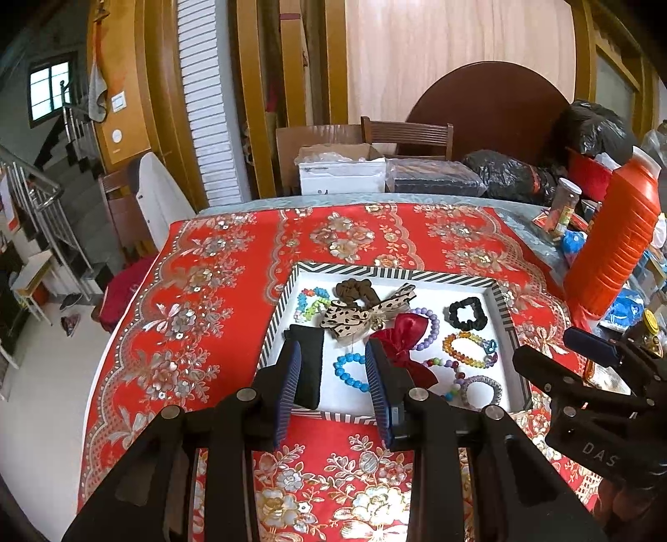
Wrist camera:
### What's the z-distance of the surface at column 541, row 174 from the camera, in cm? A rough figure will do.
Maybe 75 centimetres.

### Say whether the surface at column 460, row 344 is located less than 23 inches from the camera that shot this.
yes

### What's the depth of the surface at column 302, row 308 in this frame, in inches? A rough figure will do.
I'd estimate 15 inches.

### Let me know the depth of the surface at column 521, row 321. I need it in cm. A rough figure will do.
Close to 34 centimetres.

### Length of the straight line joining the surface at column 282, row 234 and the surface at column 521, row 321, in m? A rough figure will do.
~0.50 metres

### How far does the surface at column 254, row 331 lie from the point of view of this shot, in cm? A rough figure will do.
The camera is 36 centimetres from the surface at column 254, row 331.

